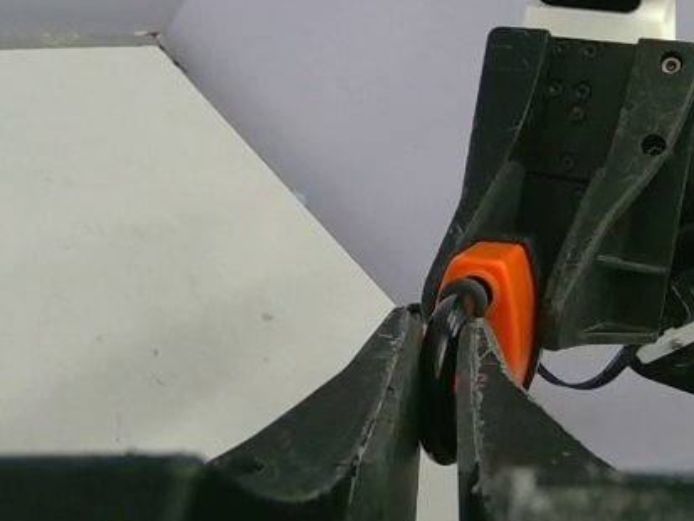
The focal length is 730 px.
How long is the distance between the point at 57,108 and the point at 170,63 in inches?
8.24

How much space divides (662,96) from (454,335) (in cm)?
13.2

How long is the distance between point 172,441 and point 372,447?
55.0 cm

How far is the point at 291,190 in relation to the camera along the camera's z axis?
0.97m

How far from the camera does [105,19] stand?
920 millimetres

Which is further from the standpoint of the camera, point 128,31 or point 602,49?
point 128,31

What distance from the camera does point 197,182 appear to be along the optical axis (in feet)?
2.71

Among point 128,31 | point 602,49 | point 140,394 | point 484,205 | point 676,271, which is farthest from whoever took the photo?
point 128,31

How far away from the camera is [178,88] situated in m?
0.93

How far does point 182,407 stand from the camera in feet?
2.05

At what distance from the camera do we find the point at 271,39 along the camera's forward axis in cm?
93.8

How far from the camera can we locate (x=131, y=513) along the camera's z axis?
0.03 meters

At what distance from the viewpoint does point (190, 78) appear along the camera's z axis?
1.02 m

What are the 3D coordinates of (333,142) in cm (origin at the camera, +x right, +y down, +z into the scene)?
(-1.3, -14.9, 93.0)

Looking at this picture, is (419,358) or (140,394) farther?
(140,394)

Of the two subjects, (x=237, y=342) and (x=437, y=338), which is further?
(x=237, y=342)

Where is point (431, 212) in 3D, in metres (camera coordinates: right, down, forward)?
(0.105, -0.059, 0.886)

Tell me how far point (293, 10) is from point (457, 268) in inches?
31.80

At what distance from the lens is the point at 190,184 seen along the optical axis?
818mm

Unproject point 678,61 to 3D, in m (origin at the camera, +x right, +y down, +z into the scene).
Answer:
(0.108, -0.065, 0.222)

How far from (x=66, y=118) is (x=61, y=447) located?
366 millimetres

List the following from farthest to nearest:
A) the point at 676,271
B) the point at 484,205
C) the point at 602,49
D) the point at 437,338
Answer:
the point at 676,271 → the point at 602,49 → the point at 484,205 → the point at 437,338

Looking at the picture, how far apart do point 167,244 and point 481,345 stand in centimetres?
65.1
